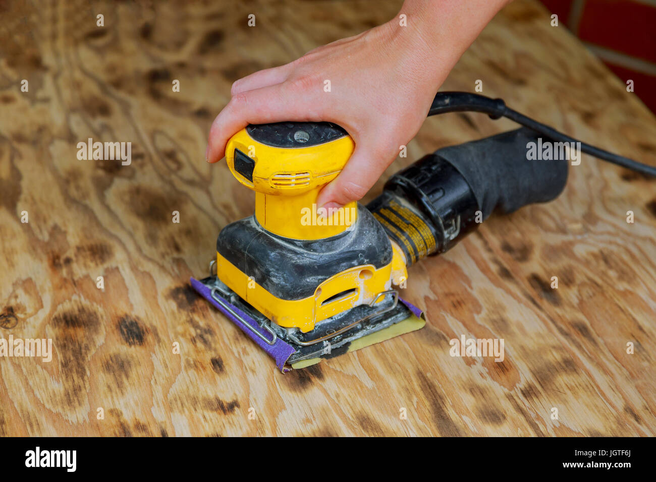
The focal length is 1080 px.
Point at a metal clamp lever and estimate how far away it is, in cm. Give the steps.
Pixel: (353, 324)
Endpoints: (296, 344), (397, 296)
Size in pixels = √((397 − 296)² + (344 − 296)²) = 112 px
Physical size ≈ 6.8 cm
Distance from the camera = focal length × physical size / size in pixels = 1080 × 6.8 / 112 = 65.6 cm
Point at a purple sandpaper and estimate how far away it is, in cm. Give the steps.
Pixel: (280, 345)
Endpoints: (192, 286), (422, 317)
Size in pixels = √((422 − 192)² + (317 − 286)²) = 232 px
Physical size ≈ 14.2 cm
Distance from the camera = focal length × physical size / size in pixels = 1080 × 14.2 / 232 = 66.1 cm
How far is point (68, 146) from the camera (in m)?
0.837
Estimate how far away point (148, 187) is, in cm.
80.3
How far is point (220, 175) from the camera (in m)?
0.822
